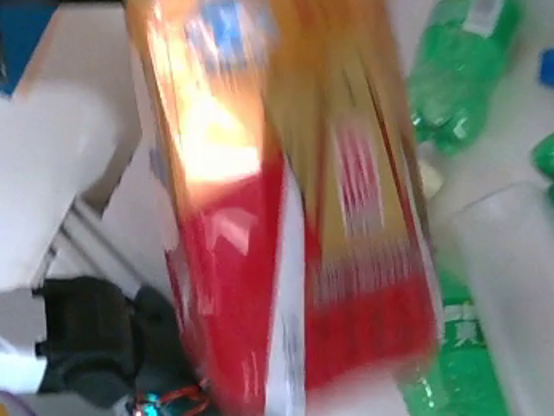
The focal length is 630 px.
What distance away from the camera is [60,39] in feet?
2.295

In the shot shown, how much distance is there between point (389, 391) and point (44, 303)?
9.97 inches

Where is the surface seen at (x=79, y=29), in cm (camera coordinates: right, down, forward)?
(-22.3, -20.2, 71.0)

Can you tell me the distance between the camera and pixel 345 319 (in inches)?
5.24

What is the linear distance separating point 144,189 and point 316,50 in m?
0.588

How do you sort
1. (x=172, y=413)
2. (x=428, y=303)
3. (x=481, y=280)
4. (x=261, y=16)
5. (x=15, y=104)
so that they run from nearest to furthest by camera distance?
(x=261, y=16), (x=428, y=303), (x=481, y=280), (x=172, y=413), (x=15, y=104)

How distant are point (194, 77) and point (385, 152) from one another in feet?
0.138

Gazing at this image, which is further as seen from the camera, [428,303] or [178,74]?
[428,303]

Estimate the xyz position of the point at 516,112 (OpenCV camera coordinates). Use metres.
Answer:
(0.161, -0.064, 0.422)

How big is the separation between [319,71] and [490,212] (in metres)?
0.257

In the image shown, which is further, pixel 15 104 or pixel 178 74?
pixel 15 104

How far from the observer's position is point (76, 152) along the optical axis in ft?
2.508

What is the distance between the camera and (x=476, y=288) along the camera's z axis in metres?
0.349

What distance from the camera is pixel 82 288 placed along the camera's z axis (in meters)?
0.478

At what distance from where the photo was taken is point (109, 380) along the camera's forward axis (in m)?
0.464

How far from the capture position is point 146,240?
2.176 ft

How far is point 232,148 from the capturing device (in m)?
0.125

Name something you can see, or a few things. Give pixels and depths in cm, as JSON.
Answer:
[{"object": "red-orange bottle", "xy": [282, 196], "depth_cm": 12.3}]
